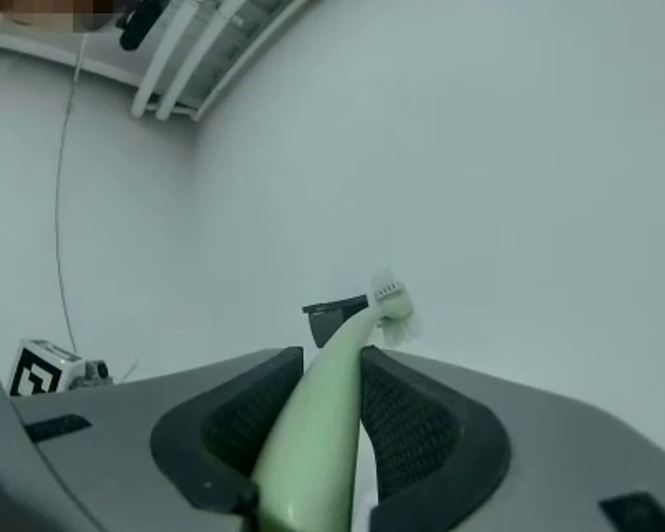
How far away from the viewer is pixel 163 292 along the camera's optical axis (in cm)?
128.7

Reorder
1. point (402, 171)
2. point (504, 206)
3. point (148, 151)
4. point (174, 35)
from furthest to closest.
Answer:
point (148, 151)
point (174, 35)
point (402, 171)
point (504, 206)

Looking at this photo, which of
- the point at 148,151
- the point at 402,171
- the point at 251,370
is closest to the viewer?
the point at 251,370

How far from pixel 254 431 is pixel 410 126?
76.2 cm

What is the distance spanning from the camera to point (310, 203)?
878 millimetres

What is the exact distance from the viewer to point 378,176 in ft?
2.319

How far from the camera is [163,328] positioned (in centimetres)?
124.1

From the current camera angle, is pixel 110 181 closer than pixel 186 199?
Yes

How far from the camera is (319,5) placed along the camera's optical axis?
2.784 feet

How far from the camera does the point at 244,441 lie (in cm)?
7.8

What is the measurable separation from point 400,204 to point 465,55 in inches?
19.08

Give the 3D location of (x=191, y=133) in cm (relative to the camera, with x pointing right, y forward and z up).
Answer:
(-110.3, 161.2, 99.6)

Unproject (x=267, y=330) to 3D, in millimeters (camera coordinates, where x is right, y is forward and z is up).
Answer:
(-267, 1031, -273)

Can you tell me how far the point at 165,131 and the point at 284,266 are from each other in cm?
148.5

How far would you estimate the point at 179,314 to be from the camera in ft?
4.368

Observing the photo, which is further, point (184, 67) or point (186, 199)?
point (186, 199)

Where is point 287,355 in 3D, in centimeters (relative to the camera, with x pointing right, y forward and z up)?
(-1.9, 10.5, -3.8)

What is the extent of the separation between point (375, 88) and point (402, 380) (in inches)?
34.85

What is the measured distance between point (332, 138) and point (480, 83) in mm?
508

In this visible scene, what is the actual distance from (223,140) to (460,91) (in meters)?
1.312

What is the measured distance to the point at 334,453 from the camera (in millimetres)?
80

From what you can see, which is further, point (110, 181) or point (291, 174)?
point (110, 181)

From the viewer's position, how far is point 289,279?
3.109ft
